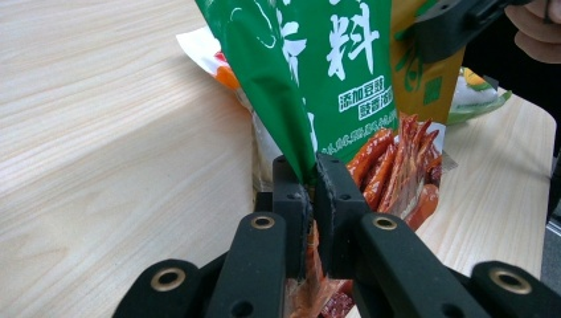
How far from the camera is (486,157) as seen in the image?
274 millimetres

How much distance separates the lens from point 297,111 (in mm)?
88

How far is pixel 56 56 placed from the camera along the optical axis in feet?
0.832

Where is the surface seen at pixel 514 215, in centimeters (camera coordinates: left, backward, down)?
(-19.2, -23.3, 4.7)

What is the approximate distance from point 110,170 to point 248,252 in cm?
17.0

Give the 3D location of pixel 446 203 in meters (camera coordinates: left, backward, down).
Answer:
(-0.134, -0.228, 0.036)

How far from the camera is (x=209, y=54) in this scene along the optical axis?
25.5 cm

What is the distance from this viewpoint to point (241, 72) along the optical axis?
0.080m

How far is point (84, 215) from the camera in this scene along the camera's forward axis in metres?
0.170

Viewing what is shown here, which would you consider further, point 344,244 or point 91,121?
point 91,121

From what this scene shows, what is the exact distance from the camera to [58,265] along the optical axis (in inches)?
5.95

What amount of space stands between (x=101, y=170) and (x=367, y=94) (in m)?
0.175

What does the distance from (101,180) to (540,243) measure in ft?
1.060

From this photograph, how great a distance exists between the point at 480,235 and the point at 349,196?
0.193 metres

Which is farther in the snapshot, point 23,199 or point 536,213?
point 536,213

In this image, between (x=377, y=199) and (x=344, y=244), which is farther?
(x=377, y=199)

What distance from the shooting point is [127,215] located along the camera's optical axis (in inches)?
6.89
